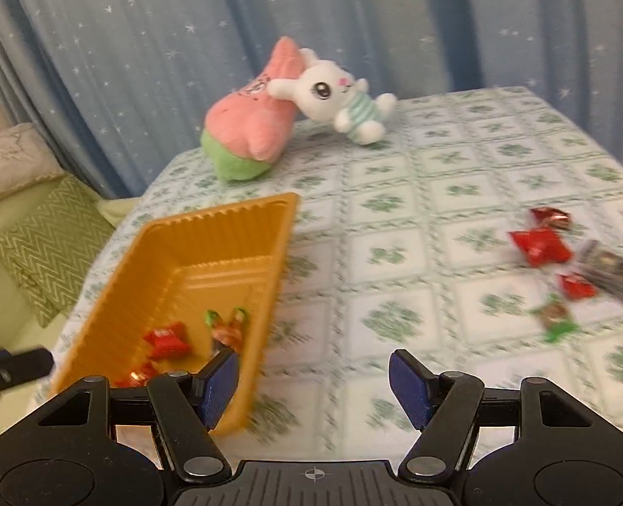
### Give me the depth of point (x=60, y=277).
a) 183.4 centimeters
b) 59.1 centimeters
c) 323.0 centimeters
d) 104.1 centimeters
d) 104.1 centimeters

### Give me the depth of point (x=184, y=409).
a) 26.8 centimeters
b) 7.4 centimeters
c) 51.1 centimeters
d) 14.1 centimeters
b) 7.4 centimeters

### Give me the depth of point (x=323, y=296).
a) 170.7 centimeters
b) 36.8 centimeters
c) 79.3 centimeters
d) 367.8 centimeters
b) 36.8 centimeters

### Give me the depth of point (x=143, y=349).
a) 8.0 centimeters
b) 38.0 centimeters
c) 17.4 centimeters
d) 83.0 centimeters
b) 38.0 centimeters

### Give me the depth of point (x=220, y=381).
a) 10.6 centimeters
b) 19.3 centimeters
a) 10.6 centimeters

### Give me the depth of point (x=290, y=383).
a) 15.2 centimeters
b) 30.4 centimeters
b) 30.4 centimeters

